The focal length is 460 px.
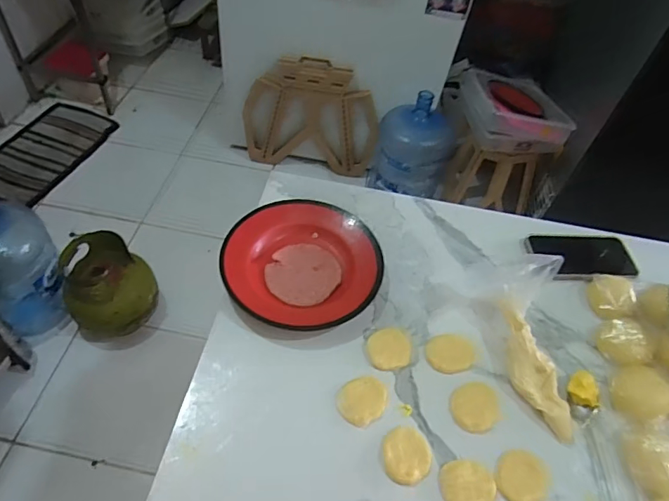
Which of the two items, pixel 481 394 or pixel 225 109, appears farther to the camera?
pixel 225 109

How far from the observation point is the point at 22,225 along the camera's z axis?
1.26 meters

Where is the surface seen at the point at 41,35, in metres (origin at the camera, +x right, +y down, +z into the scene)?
(-1.332, -0.978, 2.065)

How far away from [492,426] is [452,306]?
0.16m

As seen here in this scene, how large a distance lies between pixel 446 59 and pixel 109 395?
5.117 ft

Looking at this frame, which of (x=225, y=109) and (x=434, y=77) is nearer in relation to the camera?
(x=434, y=77)

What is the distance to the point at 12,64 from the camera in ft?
6.55

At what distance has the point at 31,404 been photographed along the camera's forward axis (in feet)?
4.27

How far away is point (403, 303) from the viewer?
0.63 metres

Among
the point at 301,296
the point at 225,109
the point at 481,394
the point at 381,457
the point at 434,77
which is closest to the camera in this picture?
the point at 381,457

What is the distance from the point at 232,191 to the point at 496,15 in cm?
161.4

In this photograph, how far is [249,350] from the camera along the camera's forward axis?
0.55 m

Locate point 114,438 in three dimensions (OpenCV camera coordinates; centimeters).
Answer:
(-66.8, 57.1, 138.5)

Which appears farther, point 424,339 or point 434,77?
point 434,77

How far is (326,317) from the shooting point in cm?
59.7

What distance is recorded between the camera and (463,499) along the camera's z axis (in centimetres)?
48.0

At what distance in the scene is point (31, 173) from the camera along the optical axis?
186.7 centimetres

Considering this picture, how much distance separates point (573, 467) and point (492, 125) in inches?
47.03

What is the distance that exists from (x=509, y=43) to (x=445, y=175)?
41.95 inches

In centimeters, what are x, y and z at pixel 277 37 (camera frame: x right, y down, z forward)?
(-21.1, -79.3, 172.2)

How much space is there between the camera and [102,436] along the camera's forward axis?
1.38 m

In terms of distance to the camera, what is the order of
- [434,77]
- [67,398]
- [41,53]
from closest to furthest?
[67,398]
[434,77]
[41,53]

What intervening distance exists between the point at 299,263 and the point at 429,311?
0.19 m
